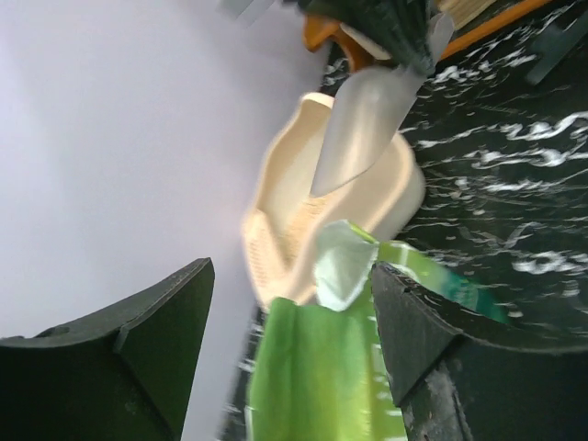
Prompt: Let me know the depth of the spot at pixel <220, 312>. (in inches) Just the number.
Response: 28.6

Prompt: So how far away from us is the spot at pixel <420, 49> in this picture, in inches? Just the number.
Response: 10.8

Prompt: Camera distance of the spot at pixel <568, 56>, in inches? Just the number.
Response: 17.5

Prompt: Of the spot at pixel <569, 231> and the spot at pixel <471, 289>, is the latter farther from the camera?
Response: Nope

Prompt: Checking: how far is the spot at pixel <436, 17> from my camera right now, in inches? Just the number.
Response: 11.4

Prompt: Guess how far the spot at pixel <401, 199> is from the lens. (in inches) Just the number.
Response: 18.8

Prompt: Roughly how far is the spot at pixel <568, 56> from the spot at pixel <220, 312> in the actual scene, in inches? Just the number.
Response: 27.2

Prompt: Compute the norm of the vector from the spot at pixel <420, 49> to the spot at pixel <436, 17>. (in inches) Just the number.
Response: 1.6

